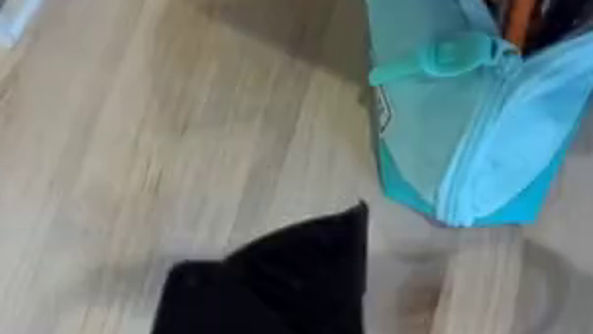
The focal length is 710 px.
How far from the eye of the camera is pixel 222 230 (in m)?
0.351

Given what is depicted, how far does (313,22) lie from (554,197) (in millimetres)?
153

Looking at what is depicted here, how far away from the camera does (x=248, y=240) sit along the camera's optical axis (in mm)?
349

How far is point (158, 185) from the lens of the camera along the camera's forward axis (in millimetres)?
356

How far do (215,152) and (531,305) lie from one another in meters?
0.174

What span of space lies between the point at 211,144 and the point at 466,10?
0.141 meters

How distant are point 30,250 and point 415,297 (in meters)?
0.184

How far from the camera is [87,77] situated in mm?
369

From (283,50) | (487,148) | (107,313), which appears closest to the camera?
(487,148)

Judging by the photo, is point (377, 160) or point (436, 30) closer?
point (436, 30)

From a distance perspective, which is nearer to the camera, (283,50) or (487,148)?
(487,148)

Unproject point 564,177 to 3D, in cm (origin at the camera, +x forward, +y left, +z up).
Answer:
(35.5, -13.8, -0.5)

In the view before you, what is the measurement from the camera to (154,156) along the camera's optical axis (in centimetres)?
36.0

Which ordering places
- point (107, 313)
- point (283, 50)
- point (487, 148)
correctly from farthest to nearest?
point (283, 50)
point (107, 313)
point (487, 148)

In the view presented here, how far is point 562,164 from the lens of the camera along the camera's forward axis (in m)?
0.357

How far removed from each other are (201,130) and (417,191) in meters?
0.111

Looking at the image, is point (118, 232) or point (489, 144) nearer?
point (489, 144)

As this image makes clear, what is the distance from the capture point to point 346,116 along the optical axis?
0.363m

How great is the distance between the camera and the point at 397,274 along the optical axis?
0.345m

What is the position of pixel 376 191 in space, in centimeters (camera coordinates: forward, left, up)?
(35.4, -4.0, -1.2)

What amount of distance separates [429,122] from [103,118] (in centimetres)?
16.3

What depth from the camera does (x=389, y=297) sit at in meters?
0.342

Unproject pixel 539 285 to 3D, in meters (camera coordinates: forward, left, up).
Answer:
(0.343, -0.120, -0.059)
